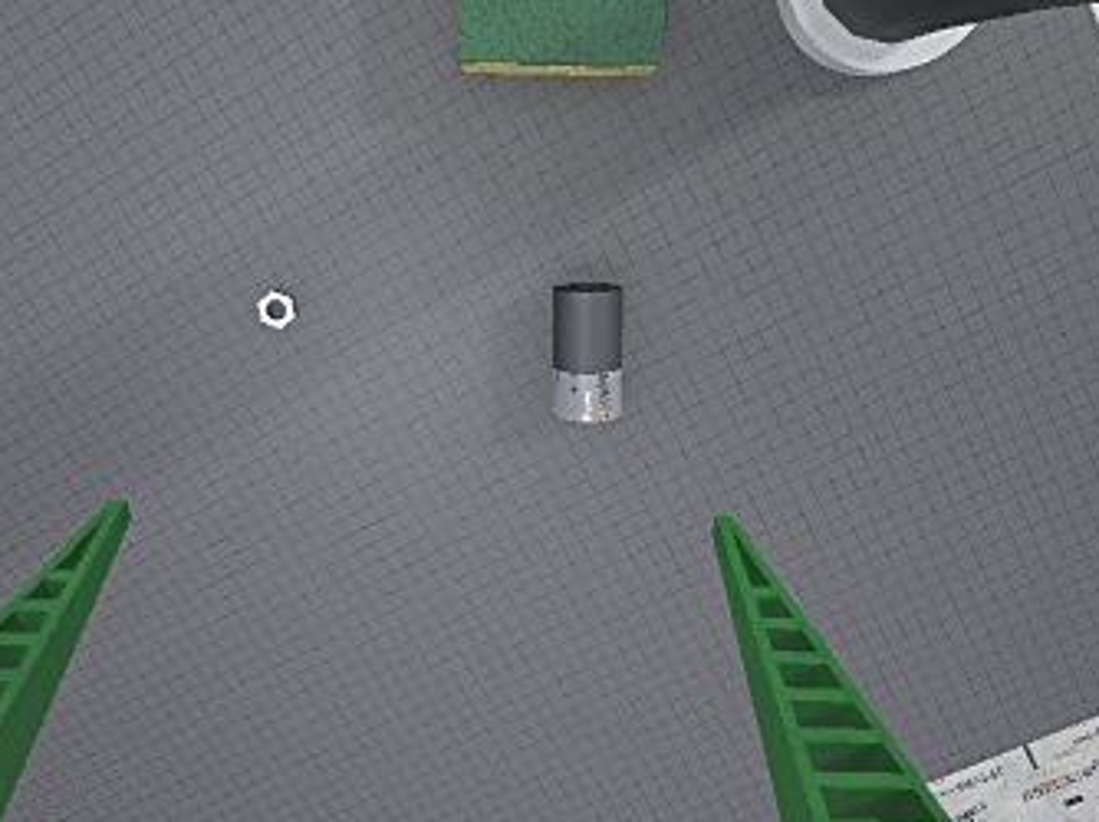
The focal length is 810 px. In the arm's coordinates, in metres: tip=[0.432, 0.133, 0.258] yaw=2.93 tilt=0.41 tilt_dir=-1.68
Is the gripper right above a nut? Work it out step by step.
Nut: pixel (268, 314)
Spot straight below the gripper: (488, 288)
Offset right in the picture ≈ -0.107 m
Offset up in the picture ≈ -0.015 m
Picture right, in the arm's axes = (cos(yaw), sin(yaw)) = (cos(2.93), sin(2.93)) = (-0.978, 0.210)
Picture up, in the arm's axes = (-sin(yaw), cos(yaw)) = (-0.210, -0.978)
Move = offset right × picture right + offset up × picture up = -0.107 × (-0.978, 0.210) + (-0.015) × (-0.210, -0.978) = (0.108, -0.008) m
New position = tip + move = (0.432, 0.133) + (0.108, -0.008) = (0.540, 0.125) m
Distance to move = √(0.108² + (-0.008)²) = 0.108 m
Lined up (within 0.02 m)? 0.108 ≥ 0.02, so no
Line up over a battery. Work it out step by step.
Battery: pixel (587, 350)
Spot straight below the gripper: (488, 288)
Offset right in the picture ≈ 0.048 m
Offset up in the picture ≈ -0.021 m
Picture right, in the arm's axes = (cos(yaw), sin(yaw)) = (cos(2.93), sin(2.93)) = (-0.978, 0.210)
Picture up, in the arm's axes = (-sin(yaw), cos(yaw)) = (-0.210, -0.978)
Move = offset right × picture right + offset up × picture up = 0.048 × (-0.978, 0.210) + (-0.021) × (-0.210, -0.978) = (-0.043, 0.031) m
New position = tip + move = (0.432, 0.133) + (-0.043, 0.031) = (0.389, 0.164) m
Distance to move = √((-0.043)² + 0.031²) = 0.053 m
Lined up already (within 0.02 m)? 0.053 ≥ 0.02, so no
